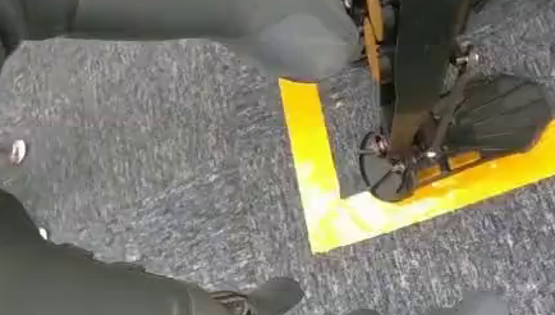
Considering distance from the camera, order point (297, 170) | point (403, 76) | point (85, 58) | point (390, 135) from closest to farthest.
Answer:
1. point (403, 76)
2. point (390, 135)
3. point (297, 170)
4. point (85, 58)

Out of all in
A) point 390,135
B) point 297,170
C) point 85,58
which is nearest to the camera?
point 390,135

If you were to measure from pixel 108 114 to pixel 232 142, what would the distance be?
0.319 metres

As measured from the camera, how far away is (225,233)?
884 millimetres

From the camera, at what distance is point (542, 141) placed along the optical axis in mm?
618

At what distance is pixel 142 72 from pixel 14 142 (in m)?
0.380

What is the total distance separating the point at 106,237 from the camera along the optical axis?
1.043 meters

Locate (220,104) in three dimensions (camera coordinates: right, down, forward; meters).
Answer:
(-0.090, -0.087, 0.944)

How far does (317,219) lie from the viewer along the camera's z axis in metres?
0.788

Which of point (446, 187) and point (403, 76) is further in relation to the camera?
point (446, 187)

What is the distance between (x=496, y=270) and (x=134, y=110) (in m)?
0.713

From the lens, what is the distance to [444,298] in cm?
65.7

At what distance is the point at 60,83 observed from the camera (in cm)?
121.3

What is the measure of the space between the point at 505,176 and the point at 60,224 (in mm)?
847

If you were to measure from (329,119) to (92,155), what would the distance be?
0.521 meters

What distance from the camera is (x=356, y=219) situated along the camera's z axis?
750 millimetres

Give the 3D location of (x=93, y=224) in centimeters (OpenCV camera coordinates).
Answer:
(-33.0, 12.4, 107.0)

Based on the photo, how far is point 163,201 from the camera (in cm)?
97.8

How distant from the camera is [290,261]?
2.625 ft

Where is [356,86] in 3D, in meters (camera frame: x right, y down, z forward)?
(0.115, -0.102, 0.794)

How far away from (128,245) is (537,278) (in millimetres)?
688

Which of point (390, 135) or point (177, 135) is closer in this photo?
point (390, 135)

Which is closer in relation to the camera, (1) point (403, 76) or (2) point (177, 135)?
(1) point (403, 76)
